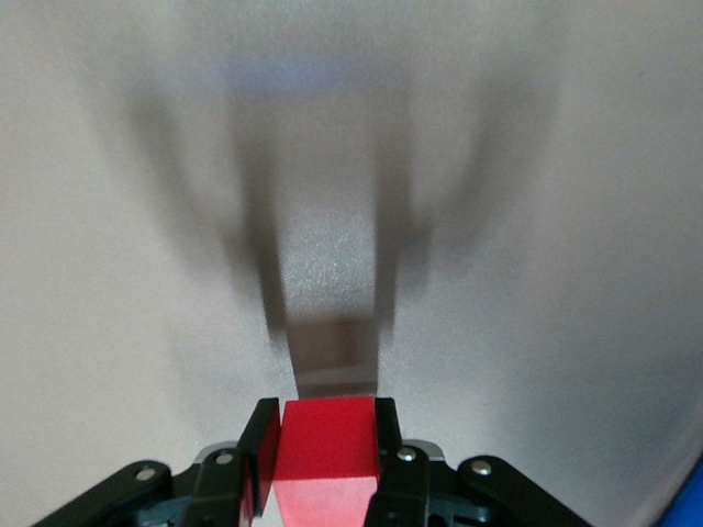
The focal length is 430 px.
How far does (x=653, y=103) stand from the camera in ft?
0.434

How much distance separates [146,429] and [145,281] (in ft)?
0.274

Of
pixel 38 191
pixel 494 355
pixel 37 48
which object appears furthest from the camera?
pixel 494 355

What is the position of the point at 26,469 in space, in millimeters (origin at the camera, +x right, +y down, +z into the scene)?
(-161, 100, 207)

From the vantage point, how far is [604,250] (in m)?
0.158

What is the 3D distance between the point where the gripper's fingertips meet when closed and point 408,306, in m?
0.054

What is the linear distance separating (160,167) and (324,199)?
54mm

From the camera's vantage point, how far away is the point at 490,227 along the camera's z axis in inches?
5.98

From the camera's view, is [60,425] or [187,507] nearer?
[187,507]

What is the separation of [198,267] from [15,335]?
8.3 centimetres

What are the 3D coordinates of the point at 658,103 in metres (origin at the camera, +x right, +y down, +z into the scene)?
(0.096, -0.051, 0.132)

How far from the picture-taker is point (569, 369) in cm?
18.8

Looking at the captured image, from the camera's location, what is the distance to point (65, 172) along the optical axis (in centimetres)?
13.6

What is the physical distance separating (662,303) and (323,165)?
0.148 meters

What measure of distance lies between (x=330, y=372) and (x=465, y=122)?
11.4 cm

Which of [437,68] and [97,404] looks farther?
[97,404]

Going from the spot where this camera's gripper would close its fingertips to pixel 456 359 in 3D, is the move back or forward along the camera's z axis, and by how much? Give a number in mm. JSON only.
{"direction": "forward", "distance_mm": 19}

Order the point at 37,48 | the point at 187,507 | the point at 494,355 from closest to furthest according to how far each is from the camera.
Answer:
the point at 187,507
the point at 37,48
the point at 494,355

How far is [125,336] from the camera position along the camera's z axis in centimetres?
17.0

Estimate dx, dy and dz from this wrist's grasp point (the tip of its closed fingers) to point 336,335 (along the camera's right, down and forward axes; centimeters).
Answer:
(0.4, -3.1, 0.9)

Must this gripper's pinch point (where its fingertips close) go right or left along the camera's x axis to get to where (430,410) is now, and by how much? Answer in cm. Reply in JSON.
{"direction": "right", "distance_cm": 4.6}

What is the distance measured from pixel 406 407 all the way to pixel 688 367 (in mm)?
128

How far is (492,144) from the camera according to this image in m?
0.137

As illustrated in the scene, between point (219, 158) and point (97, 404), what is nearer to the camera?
point (219, 158)

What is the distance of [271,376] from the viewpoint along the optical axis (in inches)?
7.20

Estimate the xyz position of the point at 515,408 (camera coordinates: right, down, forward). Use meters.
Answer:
(0.077, 0.068, 0.200)

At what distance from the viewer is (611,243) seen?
15.7 cm
